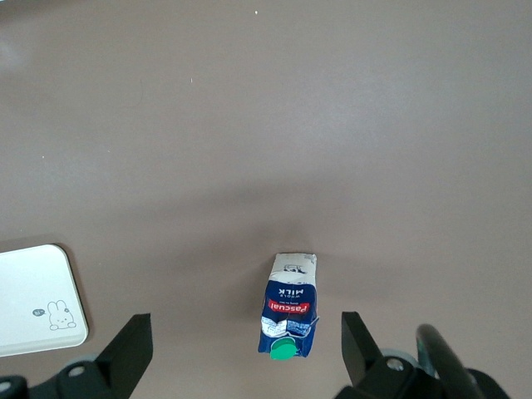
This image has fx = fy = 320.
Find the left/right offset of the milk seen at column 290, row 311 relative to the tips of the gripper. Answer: Right: 4.3 cm
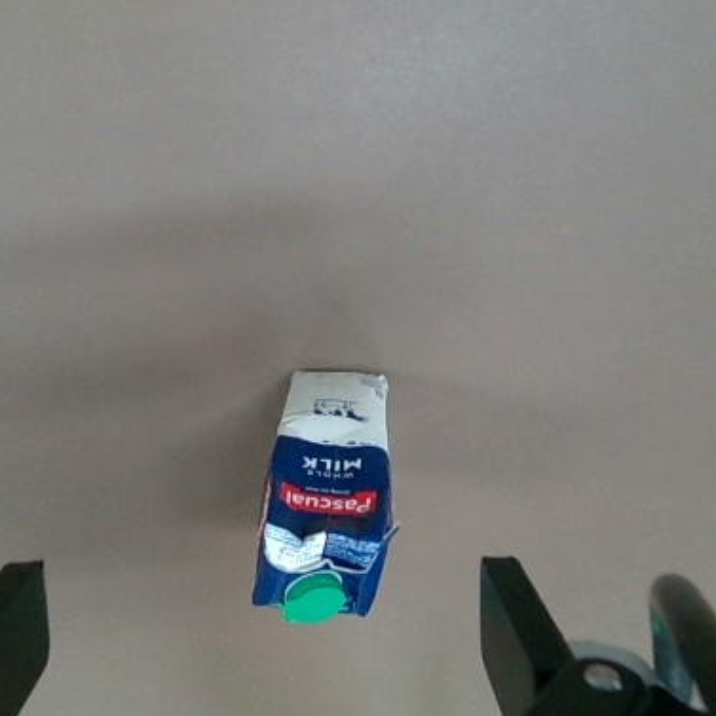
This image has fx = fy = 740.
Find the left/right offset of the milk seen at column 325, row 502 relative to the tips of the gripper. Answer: Right: 2.1 cm
